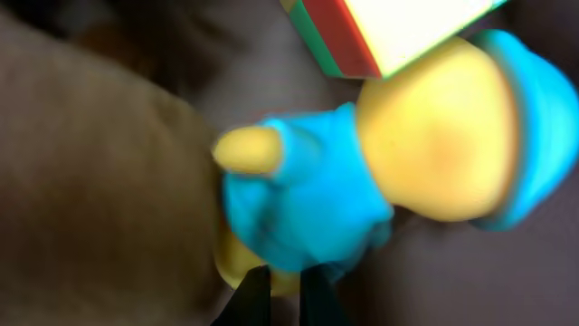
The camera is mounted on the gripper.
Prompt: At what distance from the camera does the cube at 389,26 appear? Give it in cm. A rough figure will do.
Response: 6 centimetres.

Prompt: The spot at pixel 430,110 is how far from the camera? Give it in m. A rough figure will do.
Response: 0.07 metres.

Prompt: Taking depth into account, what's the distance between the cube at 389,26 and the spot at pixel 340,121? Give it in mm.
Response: 30 millimetres.

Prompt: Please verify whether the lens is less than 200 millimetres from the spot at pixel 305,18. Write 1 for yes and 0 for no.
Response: 1

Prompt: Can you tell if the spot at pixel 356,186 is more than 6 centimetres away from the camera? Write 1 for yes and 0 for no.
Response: 1

